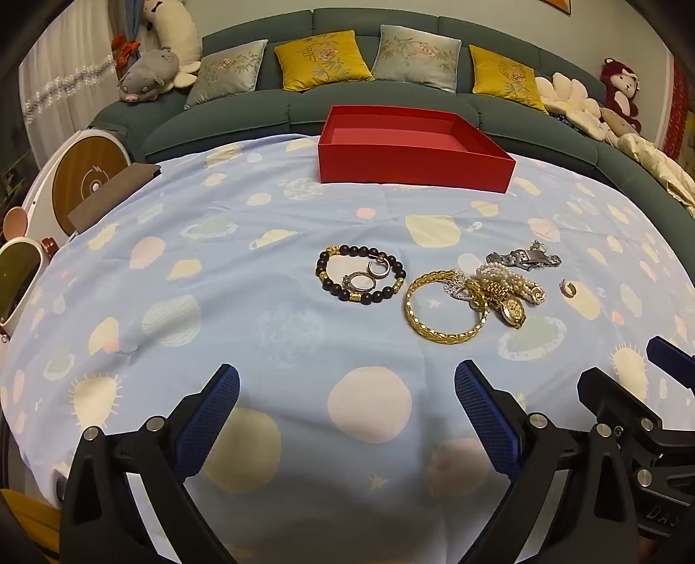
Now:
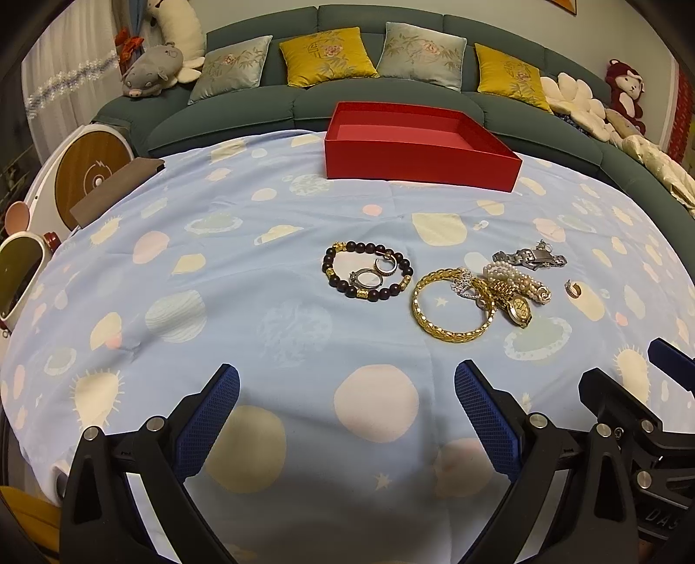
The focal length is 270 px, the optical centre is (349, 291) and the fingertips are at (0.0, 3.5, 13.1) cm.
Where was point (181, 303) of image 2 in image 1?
[177, 307]
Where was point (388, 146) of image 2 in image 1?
[381, 149]
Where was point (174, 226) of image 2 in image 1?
[170, 231]
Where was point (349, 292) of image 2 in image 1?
[343, 295]
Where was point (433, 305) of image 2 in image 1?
[426, 307]
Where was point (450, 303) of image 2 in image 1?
[443, 305]
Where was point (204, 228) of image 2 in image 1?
[199, 233]
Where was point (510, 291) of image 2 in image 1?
[503, 292]
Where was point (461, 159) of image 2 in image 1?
[454, 160]
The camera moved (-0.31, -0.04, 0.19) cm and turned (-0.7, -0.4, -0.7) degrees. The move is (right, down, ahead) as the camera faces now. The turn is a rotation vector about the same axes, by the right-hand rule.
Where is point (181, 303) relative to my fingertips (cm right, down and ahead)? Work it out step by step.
Match in image 1: (177, 307)
Lens distortion: too large to triangulate
Estimated depth ≈ 16.2 cm
Right of the camera ≈ -11.7 cm
Down from the camera ≈ 0.8 cm
Offset = (right, down, depth) - fingertips = (-11.7, 0.8, 16.2) - (0.0, 3.5, 13.1) = (-11.7, -2.7, 3.1) cm
Between the fingers? no
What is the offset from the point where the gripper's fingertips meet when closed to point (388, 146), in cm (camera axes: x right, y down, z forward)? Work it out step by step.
Match in image 1: (381, 149)
Lens distortion: too large to triangulate
Estimated depth ≈ 25.3 cm
Right of the camera ≈ 4.1 cm
Down from the camera ≈ -15.3 cm
Offset = (right, down, depth) - fingertips = (4.1, -15.3, 25.3) - (0.0, 3.5, 13.1) = (4.1, -18.8, 12.2) cm
Between the fingers? no
